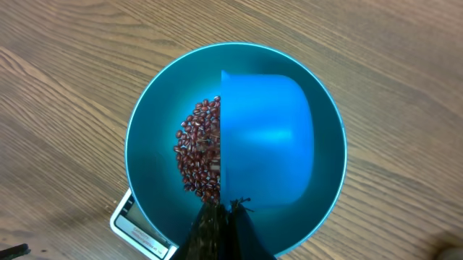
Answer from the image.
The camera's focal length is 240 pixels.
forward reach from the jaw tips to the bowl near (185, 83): 13.7 cm
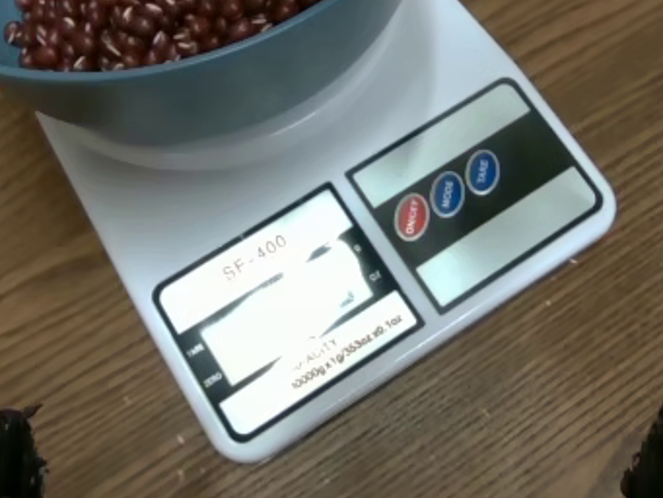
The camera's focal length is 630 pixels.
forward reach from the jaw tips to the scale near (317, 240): 11.1 cm
